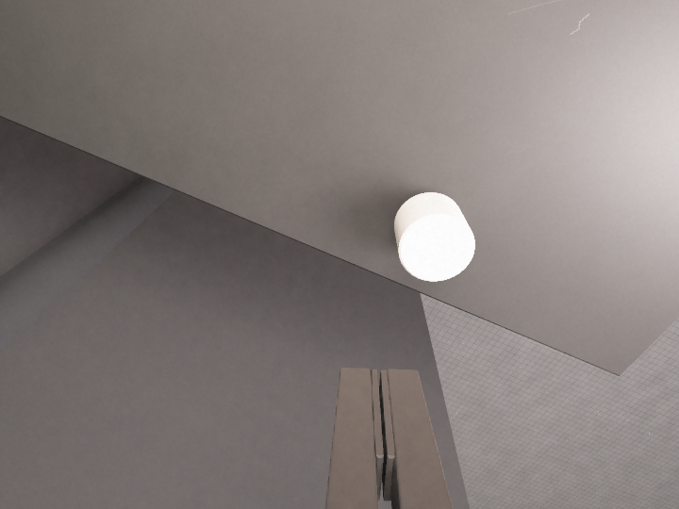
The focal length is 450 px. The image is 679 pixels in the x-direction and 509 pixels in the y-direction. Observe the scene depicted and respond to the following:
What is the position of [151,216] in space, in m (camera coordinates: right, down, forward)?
(-0.318, -0.064, 0.756)

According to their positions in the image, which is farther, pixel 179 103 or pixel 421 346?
pixel 421 346

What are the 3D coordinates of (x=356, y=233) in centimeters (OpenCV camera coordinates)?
(1.3, -1.6, 34.2)

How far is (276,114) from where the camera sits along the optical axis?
0.30 meters

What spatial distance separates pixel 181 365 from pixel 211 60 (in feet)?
1.19

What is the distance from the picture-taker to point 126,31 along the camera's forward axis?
28.2 centimetres

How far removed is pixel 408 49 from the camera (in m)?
0.28

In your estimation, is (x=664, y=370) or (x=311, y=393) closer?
(x=311, y=393)

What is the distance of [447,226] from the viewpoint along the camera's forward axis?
11.41 inches

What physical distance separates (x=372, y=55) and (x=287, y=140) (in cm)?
7.9

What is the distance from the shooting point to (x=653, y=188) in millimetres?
318

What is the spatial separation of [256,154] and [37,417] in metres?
0.32

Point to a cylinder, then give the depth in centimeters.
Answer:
[433,237], 29.4 centimeters

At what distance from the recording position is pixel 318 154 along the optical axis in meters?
0.31

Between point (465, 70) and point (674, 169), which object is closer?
point (465, 70)

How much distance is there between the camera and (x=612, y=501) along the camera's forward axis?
165.9 centimetres

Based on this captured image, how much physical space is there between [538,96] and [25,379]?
506mm

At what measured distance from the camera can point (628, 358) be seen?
38.8cm
